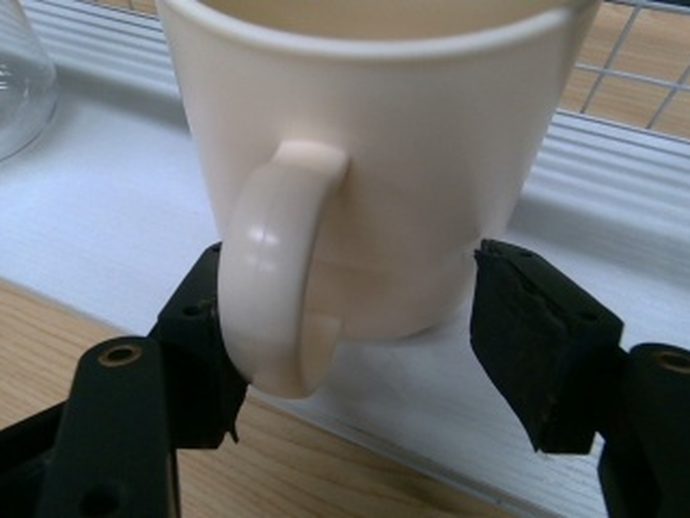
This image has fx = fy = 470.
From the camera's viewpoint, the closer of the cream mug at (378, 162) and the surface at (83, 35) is the cream mug at (378, 162).
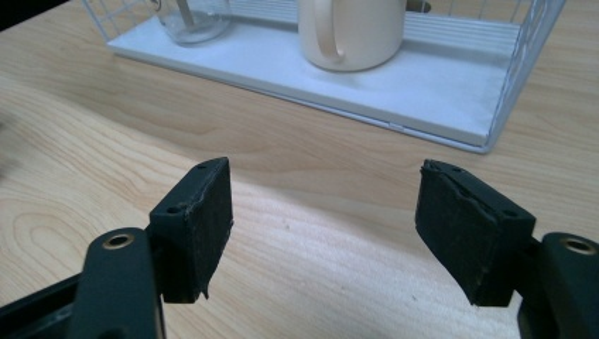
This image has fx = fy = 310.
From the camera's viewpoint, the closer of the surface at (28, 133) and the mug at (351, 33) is the mug at (351, 33).
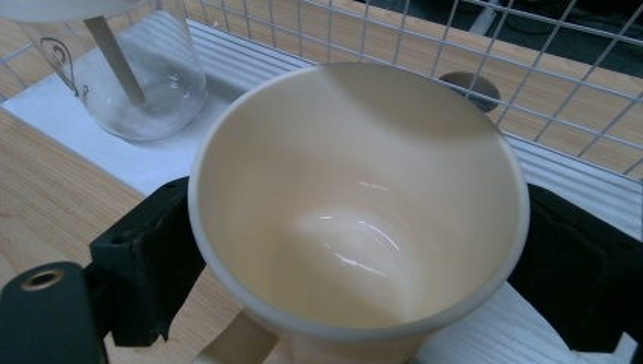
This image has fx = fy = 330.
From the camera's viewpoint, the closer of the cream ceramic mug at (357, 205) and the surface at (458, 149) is the surface at (458, 149).
